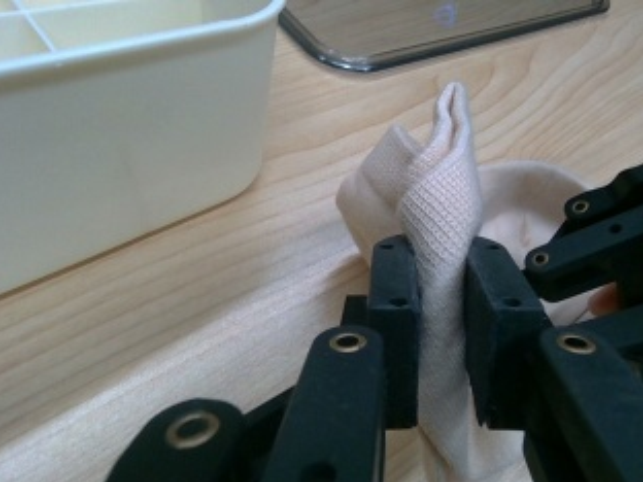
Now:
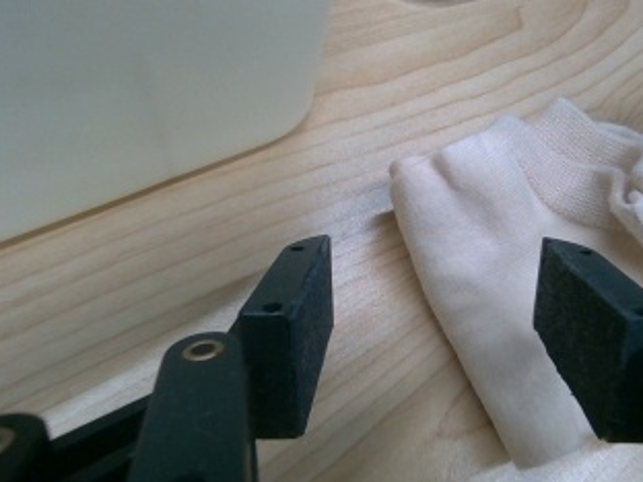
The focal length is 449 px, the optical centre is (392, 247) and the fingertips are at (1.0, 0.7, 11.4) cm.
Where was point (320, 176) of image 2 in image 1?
[269, 224]
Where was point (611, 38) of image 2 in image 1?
[514, 98]
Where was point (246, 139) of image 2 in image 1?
[206, 198]
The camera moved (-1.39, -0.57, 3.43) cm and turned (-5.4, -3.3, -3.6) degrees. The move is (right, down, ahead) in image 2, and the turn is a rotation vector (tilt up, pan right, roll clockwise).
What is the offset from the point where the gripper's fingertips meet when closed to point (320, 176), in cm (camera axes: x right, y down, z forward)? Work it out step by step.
Same point in image 1: (269, 224)
Lens distortion: small
Corrected for the turn = (269, 224) rotated by (5.4, 3.3, 3.6) degrees = (298, 175)
Shift in x = 298 − 320 = -22 px
Pixels from centre = 298 − 392 = -94 px
Depth = (focal length × move right − pixels from centre × move ahead) / shift = (449 × (-1.39) − (-94) × 3.43) / (-22) = (-624.11 − (-322.42)) / (-22) = -301.69 / (-22) = 13.7 cm
Right of the camera = (x − centre x) × depth / focal length = (320 − 392) × 13.7 / 449 = -2.2 cm
Down from the camera = (y − centre y) × depth / focal length = (176 − 247) × 13.7 / 449 = -2.2 cm
Offset = (right, down, depth) − fingertips = (-2.2, -2.2, 13.7) − (1.0, 0.7, 11.4) = (-3.2, -2.9, 2.3) cm
Would the fingertips close on that exact spot? no
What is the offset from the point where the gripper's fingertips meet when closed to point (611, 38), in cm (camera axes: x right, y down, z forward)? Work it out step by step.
Same point in image 1: (514, 98)
Lens distortion: small
Corrected for the turn = (514, 98) rotated by (5.4, 3.3, 3.6) degrees = (558, 55)
Shift in x = 558 − 611 = -53 px
Pixels from centre = 558 − 392 = 166 px
Depth = (focal length × move right − pixels from centre × move ahead) / shift = (449 × (-1.39) − 166 × 3.43) / (-53) = (-624.11 − 569.38) / (-53) = -1193.49 / (-53) = 22.5 cm
Right of the camera ≈ 11.1 cm
Down from the camera ≈ -10.6 cm
Offset = (right, down, depth) − fingertips = (11.1, -10.6, 22.5) − (1.0, 0.7, 11.4) = (10.1, -11.3, 11.1) cm
Would the fingertips close on that exact spot? no
